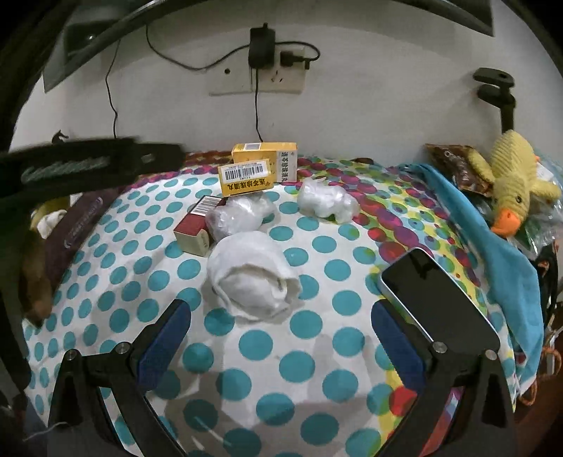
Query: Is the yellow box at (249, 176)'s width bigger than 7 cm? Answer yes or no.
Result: No
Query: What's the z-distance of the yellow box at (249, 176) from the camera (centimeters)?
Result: Approximately 19.9 cm
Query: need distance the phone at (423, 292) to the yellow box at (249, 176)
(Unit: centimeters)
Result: Approximately 19.4 cm
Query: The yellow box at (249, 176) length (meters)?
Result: Approximately 0.050 m
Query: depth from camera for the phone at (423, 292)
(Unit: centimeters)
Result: Approximately 15.8 cm
